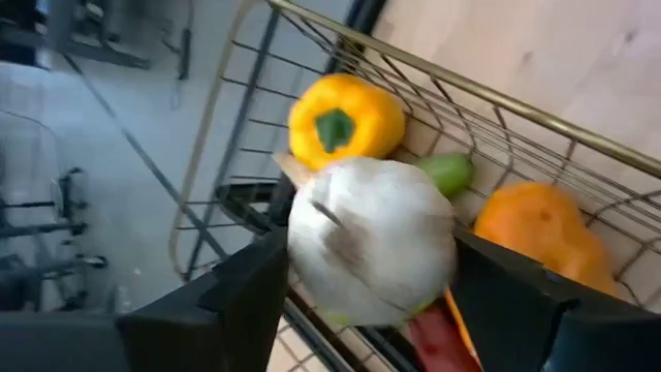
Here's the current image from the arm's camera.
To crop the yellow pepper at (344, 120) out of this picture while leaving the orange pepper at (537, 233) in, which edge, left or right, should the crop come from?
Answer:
left
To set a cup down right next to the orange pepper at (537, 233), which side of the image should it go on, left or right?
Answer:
right
